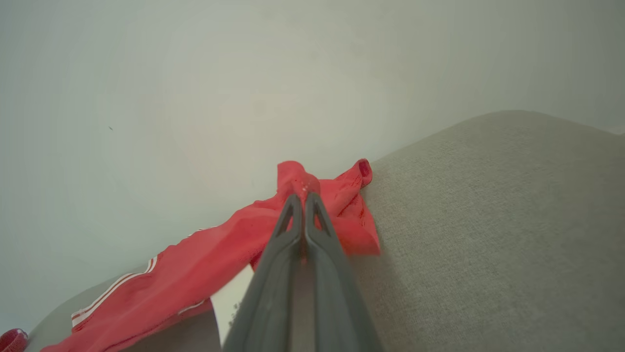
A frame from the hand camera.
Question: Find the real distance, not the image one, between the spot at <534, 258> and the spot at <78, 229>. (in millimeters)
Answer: That's roughly 919 mm.

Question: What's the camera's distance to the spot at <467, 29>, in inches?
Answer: Its depth is about 16 in.

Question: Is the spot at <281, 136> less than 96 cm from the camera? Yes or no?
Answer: Yes

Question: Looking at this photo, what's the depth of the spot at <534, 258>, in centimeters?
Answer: Depth: 17 cm.

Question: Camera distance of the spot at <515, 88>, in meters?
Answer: 0.46 m, roughly.

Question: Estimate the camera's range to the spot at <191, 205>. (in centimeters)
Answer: Roughly 58 cm from the viewpoint.

